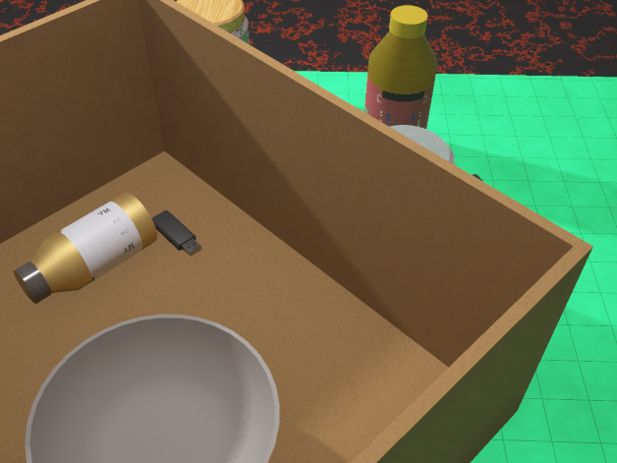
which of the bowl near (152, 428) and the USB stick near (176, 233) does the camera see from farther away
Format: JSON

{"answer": "USB stick"}

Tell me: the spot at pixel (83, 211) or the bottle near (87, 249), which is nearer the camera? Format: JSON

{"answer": "bottle near (87, 249)"}

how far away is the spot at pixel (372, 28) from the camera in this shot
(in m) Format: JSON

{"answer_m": 2.016}

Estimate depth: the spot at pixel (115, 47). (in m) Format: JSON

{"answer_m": 0.570}

